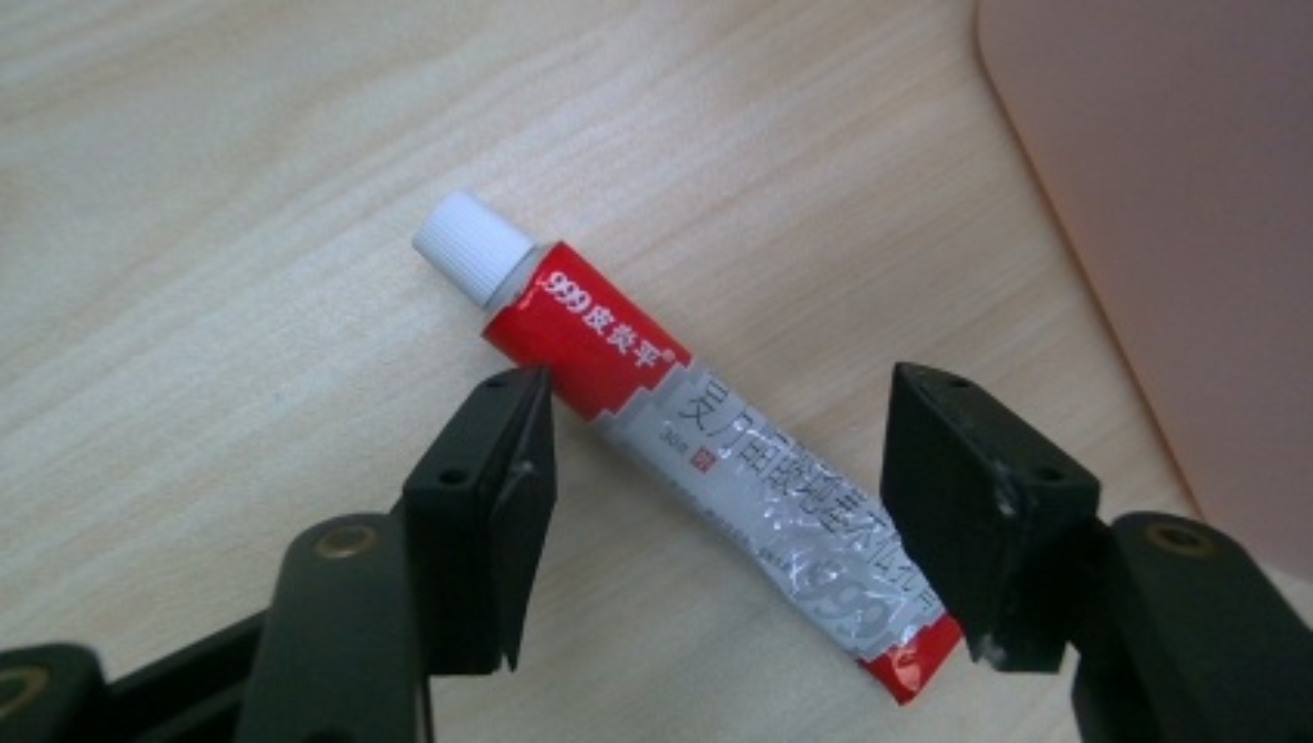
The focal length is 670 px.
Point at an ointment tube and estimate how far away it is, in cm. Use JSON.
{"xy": [692, 450], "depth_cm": 11.6}
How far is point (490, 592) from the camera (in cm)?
7.0
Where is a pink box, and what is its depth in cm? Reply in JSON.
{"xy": [1178, 233], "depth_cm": 11.4}
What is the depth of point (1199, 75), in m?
0.097
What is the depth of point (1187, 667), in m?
0.050
